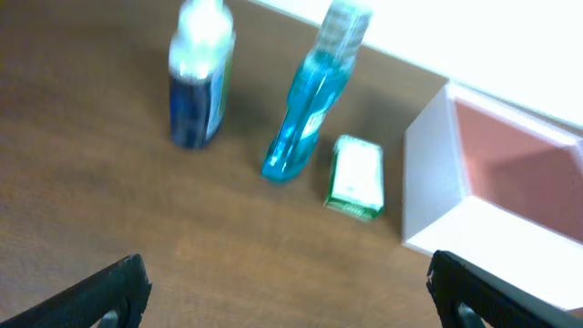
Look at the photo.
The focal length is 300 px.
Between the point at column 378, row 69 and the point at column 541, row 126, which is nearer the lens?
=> The point at column 541, row 126
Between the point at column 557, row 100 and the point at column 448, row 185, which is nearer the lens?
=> The point at column 448, row 185
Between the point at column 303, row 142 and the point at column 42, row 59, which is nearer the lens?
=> The point at column 303, row 142
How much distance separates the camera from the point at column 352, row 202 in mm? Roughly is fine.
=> 299 millimetres
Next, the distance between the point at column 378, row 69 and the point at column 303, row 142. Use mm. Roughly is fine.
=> 334 millimetres
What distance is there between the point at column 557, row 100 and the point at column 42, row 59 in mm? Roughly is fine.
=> 867 millimetres
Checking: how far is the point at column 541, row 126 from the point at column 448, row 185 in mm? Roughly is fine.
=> 209 millimetres
